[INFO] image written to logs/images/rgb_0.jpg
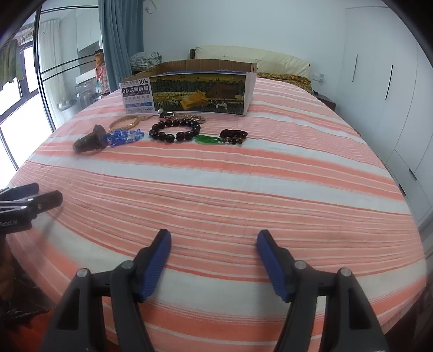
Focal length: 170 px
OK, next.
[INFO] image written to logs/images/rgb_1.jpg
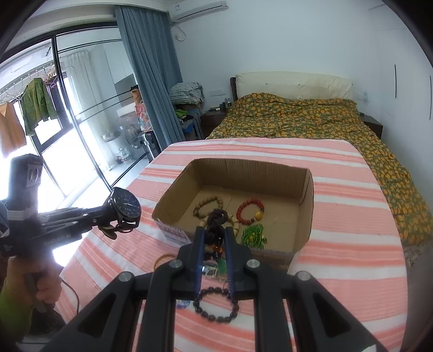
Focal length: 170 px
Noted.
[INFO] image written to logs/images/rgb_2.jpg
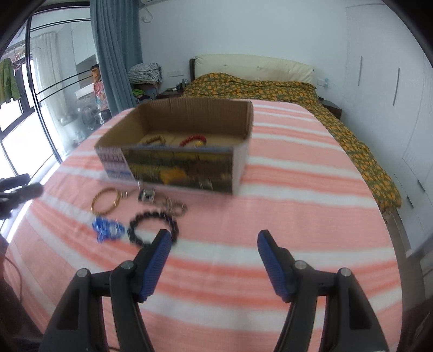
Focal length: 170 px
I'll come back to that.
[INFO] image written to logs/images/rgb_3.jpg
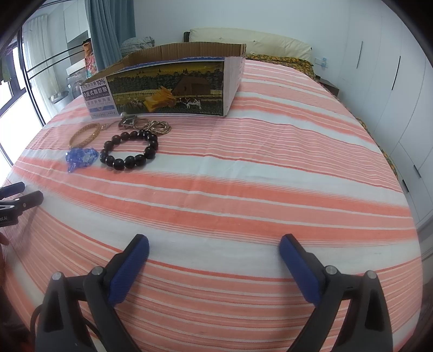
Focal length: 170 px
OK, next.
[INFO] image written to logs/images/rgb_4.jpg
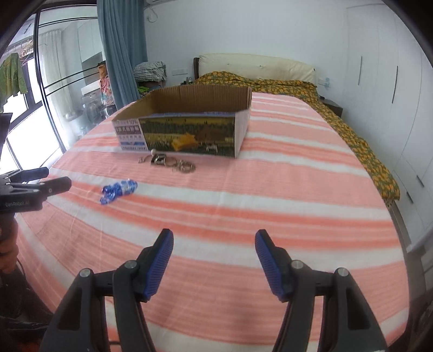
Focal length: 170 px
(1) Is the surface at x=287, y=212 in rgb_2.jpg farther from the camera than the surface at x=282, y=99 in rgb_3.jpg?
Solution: nope
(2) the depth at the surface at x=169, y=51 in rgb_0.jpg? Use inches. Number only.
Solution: 72.9
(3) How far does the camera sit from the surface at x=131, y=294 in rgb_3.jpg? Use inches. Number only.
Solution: 3.4
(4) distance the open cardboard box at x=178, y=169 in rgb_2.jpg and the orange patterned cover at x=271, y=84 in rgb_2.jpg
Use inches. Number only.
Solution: 83.8
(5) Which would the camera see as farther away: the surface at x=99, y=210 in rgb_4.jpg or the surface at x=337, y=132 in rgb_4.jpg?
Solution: surface at x=337, y=132 in rgb_4.jpg
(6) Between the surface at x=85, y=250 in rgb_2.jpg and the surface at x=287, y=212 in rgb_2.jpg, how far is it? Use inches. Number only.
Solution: 12.5
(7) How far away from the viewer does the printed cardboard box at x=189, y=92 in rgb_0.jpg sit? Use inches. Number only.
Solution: 10.6
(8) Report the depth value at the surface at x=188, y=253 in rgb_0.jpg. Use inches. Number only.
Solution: 4.4
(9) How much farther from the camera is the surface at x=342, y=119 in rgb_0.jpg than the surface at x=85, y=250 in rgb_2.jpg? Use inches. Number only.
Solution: 5.8
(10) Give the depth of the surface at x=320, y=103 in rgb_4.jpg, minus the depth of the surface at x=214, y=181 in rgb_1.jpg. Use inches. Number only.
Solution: 43.8
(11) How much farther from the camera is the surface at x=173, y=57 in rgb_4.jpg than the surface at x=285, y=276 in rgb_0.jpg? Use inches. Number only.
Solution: 72.9
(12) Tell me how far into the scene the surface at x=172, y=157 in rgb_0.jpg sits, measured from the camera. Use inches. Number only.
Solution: 7.6
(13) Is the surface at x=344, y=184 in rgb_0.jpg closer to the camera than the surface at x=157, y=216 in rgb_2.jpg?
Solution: yep
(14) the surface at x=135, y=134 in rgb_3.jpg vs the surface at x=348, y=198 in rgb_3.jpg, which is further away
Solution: surface at x=135, y=134 in rgb_3.jpg
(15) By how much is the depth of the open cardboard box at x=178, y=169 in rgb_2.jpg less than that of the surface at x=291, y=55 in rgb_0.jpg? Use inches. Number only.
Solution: 54.6
